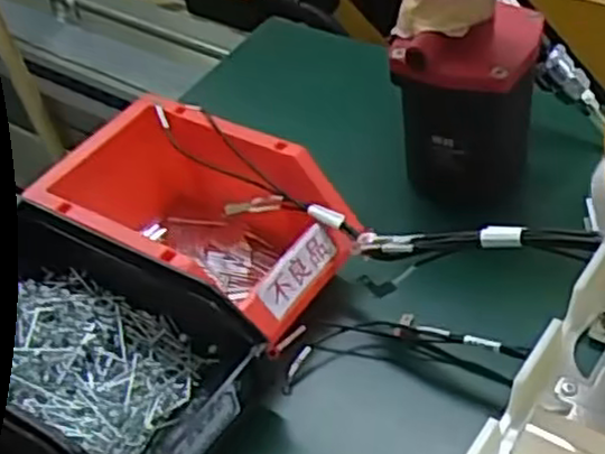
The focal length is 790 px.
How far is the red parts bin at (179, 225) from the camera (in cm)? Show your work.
Opposite edges: (87, 139), (328, 284)
Real size ≈ 16.5 cm
Size in pixels = sqrt((328 - 87)^2 + (284 - 139)^2) = 281 px
Distance = focal length * real size / size in pixels = 790 * 16.5 / 281 = 46.4 cm
